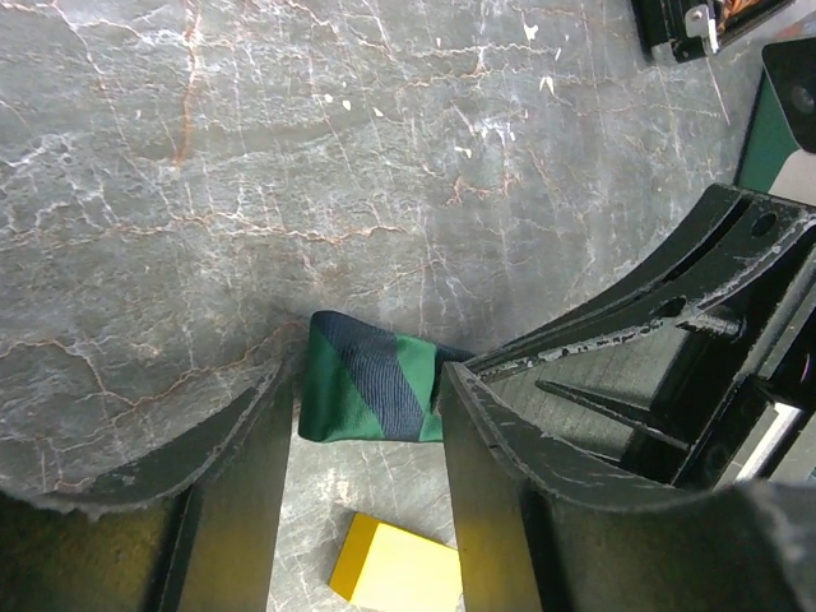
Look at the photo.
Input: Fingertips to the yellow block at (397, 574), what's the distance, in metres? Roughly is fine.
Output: 0.07
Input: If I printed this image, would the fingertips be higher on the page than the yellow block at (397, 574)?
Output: yes
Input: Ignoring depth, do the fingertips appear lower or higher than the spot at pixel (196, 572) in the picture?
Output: higher
